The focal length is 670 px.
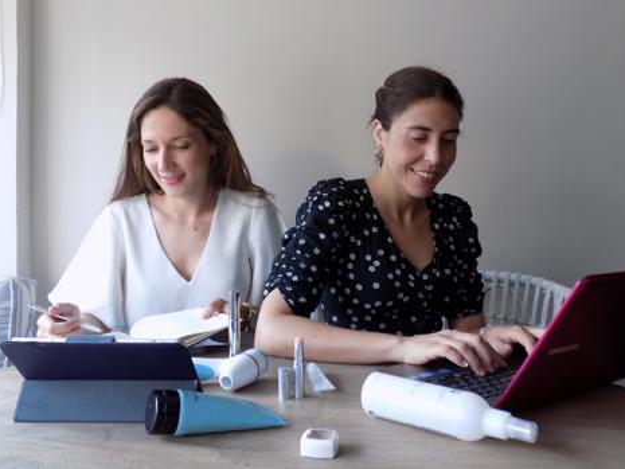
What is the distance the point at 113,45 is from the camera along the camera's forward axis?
1799mm

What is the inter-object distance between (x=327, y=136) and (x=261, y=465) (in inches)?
49.2

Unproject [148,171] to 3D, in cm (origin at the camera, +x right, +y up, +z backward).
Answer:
(-41, 16, -167)

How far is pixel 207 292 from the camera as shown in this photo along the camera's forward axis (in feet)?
5.13

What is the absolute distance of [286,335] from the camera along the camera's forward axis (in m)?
1.10

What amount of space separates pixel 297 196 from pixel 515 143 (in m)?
0.62

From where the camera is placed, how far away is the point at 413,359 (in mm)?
1011

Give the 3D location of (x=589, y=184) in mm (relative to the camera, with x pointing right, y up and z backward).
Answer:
(771, 138, -1857)

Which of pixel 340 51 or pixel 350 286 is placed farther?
pixel 340 51

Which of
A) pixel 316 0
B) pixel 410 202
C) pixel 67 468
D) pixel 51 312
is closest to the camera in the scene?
pixel 67 468

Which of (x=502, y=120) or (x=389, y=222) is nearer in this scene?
(x=389, y=222)

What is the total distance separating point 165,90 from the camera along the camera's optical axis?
1.57 metres

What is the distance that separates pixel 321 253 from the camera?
50.6 inches

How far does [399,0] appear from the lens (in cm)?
179

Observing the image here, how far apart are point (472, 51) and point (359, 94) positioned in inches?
12.8

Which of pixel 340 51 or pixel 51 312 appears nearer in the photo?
pixel 51 312

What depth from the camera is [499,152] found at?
1843 millimetres

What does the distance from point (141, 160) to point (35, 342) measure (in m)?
0.95

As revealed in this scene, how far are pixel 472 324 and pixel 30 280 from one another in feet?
3.68

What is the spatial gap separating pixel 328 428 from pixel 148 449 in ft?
0.67

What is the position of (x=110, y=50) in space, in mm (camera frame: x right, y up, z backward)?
(-537, 491, -1799)

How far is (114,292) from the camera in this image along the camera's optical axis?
156cm

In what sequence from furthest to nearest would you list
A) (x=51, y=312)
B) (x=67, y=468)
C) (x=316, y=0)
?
(x=316, y=0) → (x=51, y=312) → (x=67, y=468)
